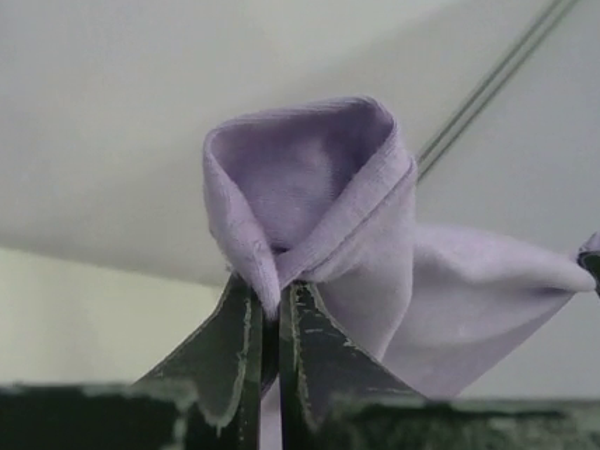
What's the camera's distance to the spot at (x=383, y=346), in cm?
16.8 cm.

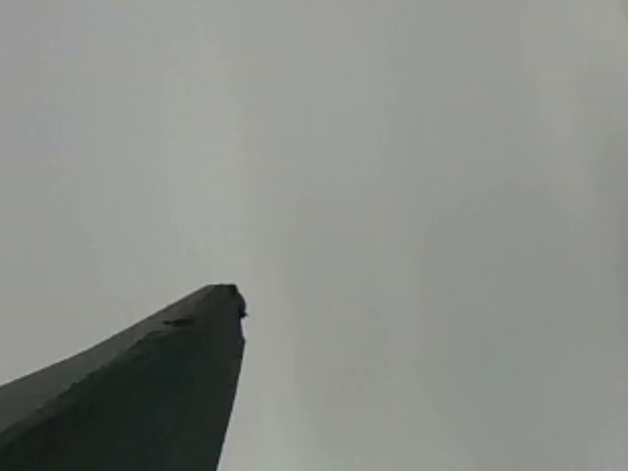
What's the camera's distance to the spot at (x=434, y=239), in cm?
34.1 cm.

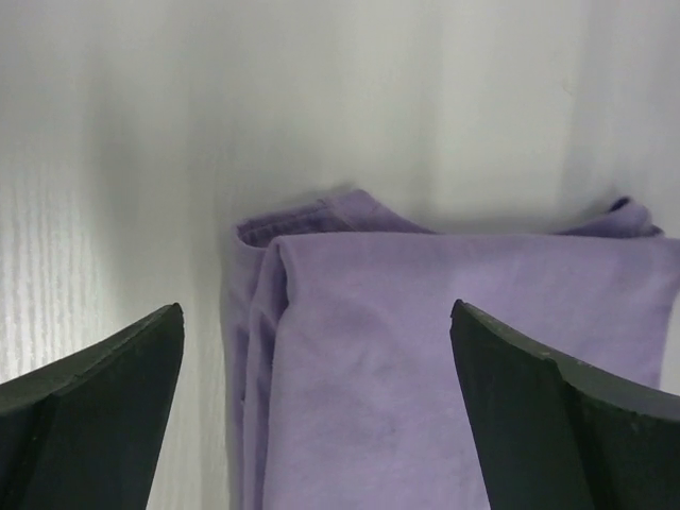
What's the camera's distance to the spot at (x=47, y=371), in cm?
8.9 cm.

